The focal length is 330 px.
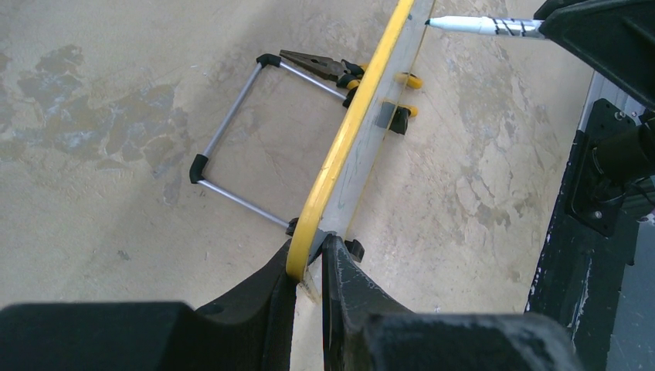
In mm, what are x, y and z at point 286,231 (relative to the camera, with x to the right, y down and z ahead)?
(-42, 39, 302)

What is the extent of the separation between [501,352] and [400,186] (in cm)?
32.7

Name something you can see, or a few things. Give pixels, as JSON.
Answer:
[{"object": "bent wire stand", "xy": [223, 127]}]

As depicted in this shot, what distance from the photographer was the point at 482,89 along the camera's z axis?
16.69 inches

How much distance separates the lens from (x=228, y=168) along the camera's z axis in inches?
12.04

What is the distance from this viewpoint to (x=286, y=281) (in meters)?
0.101

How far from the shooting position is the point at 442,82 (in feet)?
1.335

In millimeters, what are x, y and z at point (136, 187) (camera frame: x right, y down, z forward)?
(-167, -1, 279)

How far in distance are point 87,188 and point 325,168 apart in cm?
26.2

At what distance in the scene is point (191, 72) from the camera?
0.319 metres

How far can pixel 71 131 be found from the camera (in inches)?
10.86

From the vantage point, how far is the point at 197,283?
275 mm

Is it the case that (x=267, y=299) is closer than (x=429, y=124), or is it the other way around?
(x=267, y=299)

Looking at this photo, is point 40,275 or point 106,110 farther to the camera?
point 106,110

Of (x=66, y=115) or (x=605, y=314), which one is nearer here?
(x=66, y=115)

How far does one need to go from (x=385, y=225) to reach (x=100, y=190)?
0.840 ft

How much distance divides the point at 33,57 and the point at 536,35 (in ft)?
1.265

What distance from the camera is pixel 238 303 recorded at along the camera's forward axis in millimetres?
78
